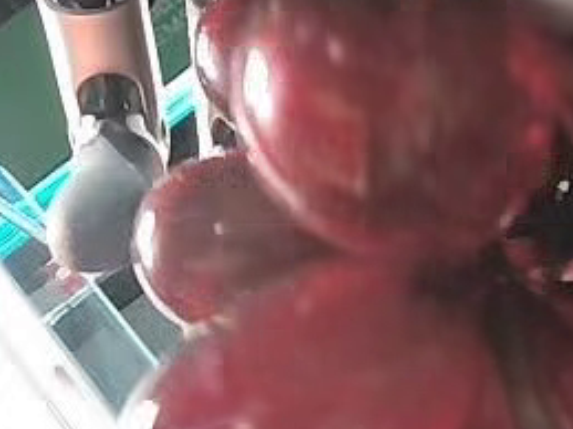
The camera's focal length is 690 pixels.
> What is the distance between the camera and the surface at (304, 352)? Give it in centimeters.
7.5 centimeters
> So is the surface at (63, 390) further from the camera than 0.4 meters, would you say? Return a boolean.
true
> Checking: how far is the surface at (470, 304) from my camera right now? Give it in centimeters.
7.7 centimeters
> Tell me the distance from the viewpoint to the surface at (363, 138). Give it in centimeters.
7.2 centimeters
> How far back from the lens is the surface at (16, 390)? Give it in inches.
30.1 inches
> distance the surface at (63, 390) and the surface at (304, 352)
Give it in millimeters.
747 millimeters
